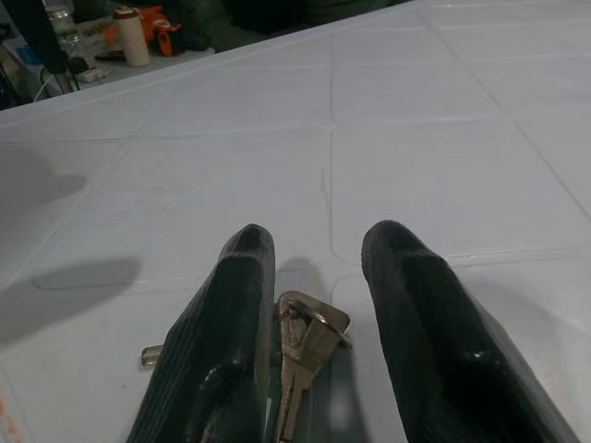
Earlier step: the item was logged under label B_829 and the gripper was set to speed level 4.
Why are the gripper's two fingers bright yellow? They aren't yellow; they're dark, nearly black.
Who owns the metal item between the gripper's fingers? The photo can't show who owns it.
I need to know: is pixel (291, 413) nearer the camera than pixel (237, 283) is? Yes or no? No.
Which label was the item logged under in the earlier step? Label B_829.
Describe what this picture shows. Two dark gripper fingers reach over a creased white surface toward a small metal item that looks like a key, with some clutter, including something orange, in the background.
